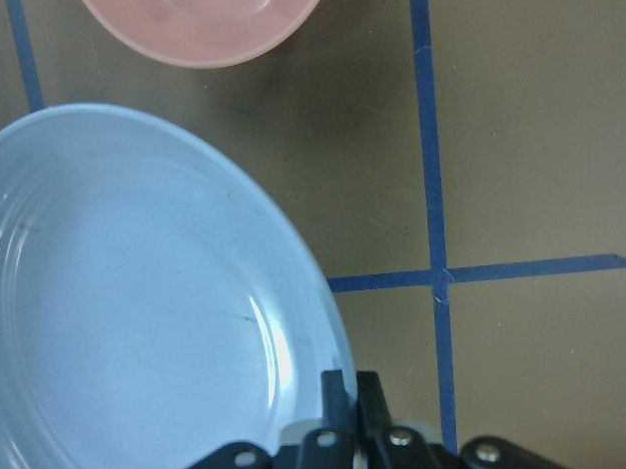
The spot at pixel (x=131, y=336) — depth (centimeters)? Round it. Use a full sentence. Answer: In this image, the depth of the spot at pixel (x=131, y=336) is roughly 19 cm.
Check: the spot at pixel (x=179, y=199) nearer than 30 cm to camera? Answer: yes
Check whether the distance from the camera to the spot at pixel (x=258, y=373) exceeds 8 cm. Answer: yes
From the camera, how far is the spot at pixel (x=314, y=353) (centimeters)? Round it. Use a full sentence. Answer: Seen from the camera, the spot at pixel (x=314, y=353) lies at a depth of 16 cm.
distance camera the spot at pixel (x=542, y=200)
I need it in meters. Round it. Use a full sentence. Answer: In camera coordinates, the spot at pixel (x=542, y=200) has a depth of 0.27 m.
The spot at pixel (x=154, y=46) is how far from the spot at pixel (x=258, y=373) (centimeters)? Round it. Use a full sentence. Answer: The spot at pixel (x=258, y=373) and the spot at pixel (x=154, y=46) sit about 16 cm from each other.
